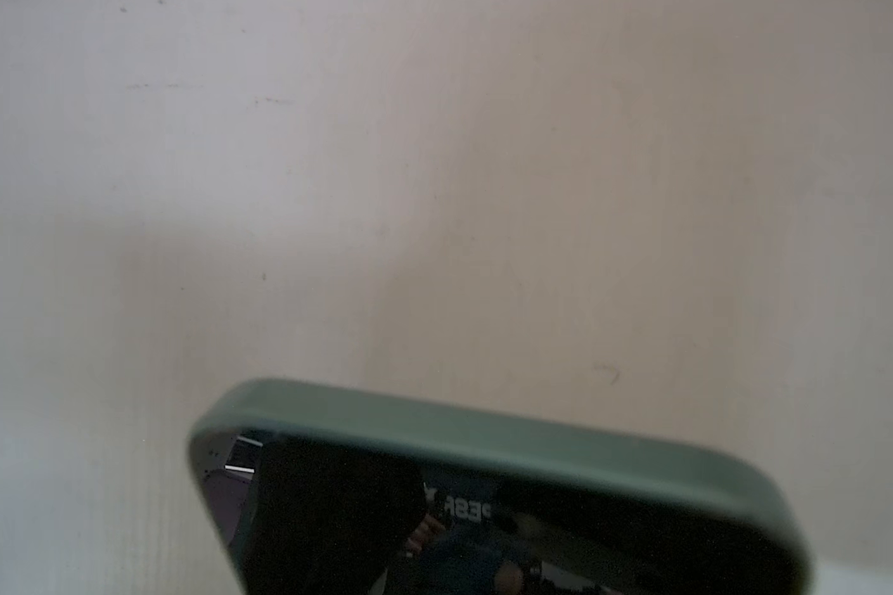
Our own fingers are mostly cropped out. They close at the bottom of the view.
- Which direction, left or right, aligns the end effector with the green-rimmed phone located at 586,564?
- right
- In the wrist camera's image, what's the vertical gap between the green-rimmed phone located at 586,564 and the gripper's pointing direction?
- 3.3 centimetres up
